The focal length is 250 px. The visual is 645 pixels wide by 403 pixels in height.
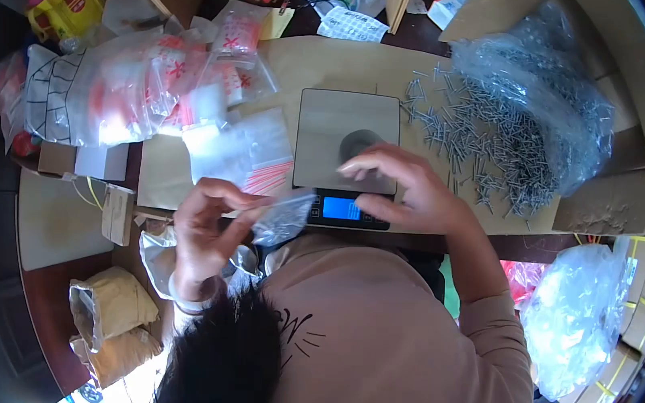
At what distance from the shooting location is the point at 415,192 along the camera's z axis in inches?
8.47

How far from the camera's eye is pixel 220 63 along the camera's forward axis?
0.363m

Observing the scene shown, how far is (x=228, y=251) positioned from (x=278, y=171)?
220mm

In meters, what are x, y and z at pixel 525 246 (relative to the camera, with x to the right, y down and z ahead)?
(0.459, 0.106, 0.412)

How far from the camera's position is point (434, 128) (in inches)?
15.78

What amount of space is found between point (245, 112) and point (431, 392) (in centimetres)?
46.9

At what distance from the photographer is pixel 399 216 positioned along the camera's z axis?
22.6 cm

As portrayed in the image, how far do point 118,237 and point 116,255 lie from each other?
60.9cm

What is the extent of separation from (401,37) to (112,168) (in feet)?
2.163

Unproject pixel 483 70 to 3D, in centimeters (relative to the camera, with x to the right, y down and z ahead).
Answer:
(33.0, -25.9, 36.9)

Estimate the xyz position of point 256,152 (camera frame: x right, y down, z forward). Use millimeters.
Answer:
(-112, -84, 406)

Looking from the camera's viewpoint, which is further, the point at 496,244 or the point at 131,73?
the point at 496,244

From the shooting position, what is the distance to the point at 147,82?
0.289 m

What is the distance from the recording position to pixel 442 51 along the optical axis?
1.324 feet

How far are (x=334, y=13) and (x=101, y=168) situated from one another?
545 mm

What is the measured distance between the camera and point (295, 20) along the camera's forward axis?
39.8cm

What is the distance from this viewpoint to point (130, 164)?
16.60 inches

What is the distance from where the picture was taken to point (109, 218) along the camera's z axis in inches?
21.17

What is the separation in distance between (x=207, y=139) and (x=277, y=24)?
0.902ft
